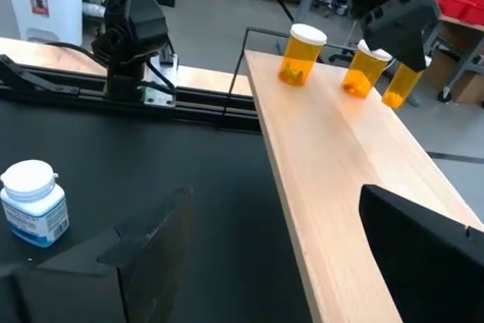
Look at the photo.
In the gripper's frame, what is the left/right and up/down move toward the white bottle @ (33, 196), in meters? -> Shift 0.202 meters left and 0.095 meters down.
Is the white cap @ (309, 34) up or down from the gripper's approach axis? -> It's up in the gripper's frame.
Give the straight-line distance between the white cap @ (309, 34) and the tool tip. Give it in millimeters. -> 330 millimeters.
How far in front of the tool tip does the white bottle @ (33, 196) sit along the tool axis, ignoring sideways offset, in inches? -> 6.4 inches forward.
